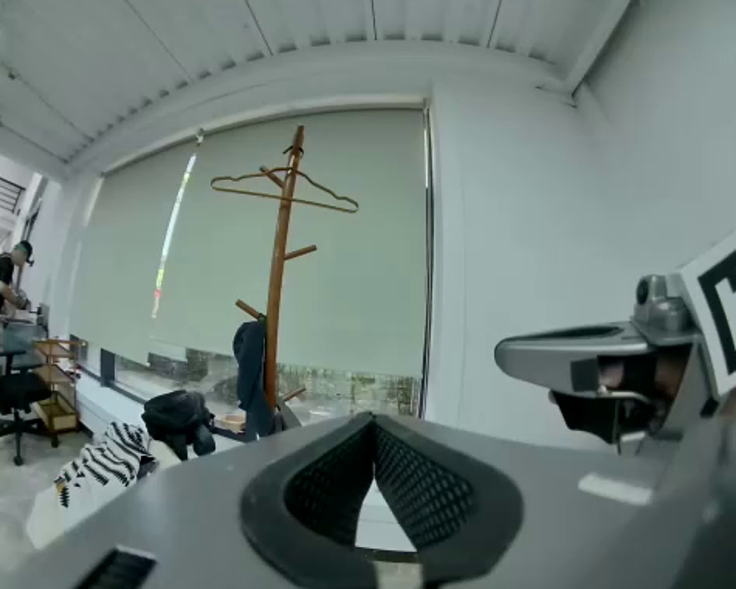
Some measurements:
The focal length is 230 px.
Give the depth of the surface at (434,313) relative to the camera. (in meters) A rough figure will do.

around 1.10 m

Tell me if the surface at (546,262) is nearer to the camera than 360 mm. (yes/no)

no

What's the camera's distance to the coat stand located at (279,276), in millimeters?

around 585 mm

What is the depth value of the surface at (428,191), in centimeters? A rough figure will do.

around 121 cm

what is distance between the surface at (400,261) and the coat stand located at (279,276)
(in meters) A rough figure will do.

around 0.71 m

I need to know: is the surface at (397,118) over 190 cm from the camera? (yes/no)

no

